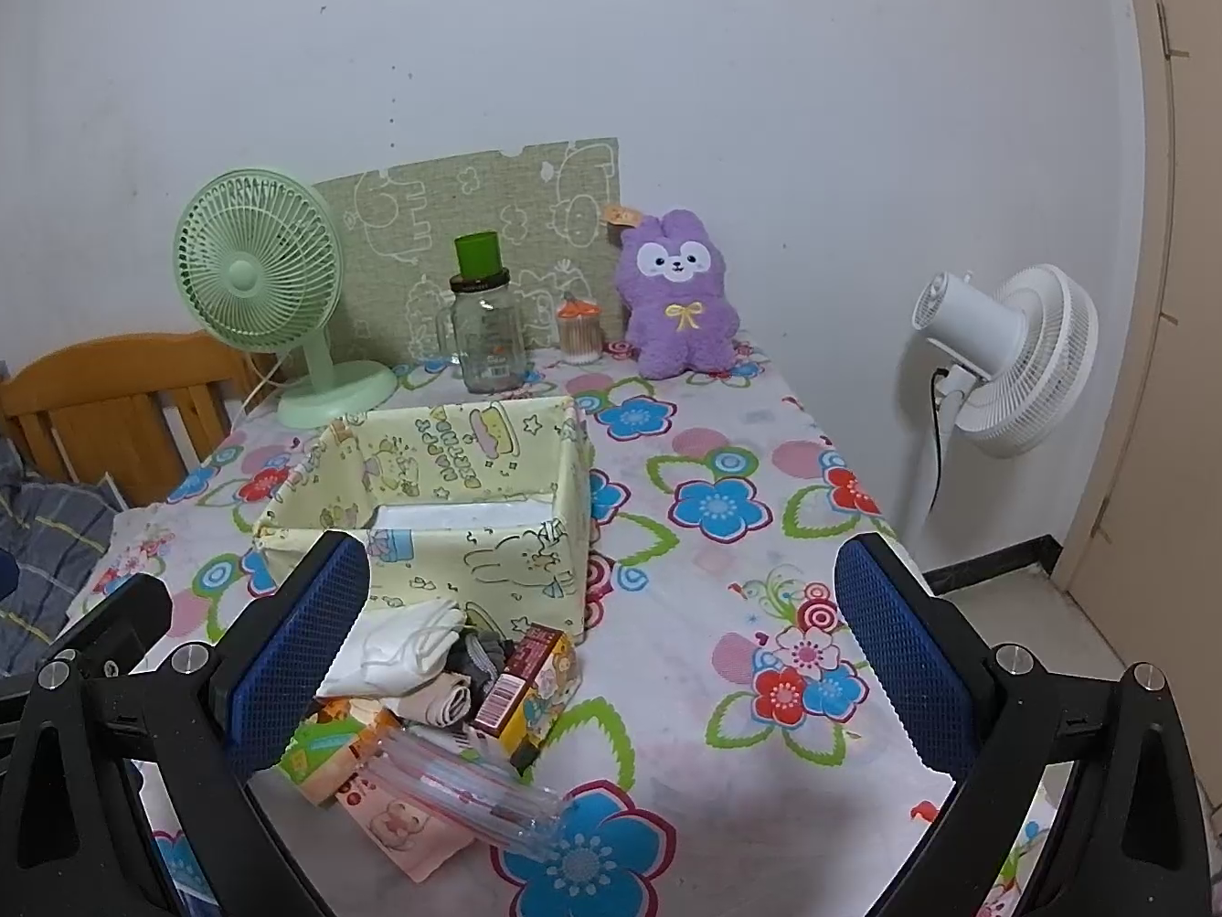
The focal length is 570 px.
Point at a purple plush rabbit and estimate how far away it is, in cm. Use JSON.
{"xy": [679, 299], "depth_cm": 64.7}
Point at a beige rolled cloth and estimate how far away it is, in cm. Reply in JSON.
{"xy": [444, 702], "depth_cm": 22.7}
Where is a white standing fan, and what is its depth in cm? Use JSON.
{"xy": [1008, 354], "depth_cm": 61.1}
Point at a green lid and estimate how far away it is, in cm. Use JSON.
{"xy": [479, 255], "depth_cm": 61.4}
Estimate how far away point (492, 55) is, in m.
0.635
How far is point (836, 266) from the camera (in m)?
0.765
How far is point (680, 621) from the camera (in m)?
0.326
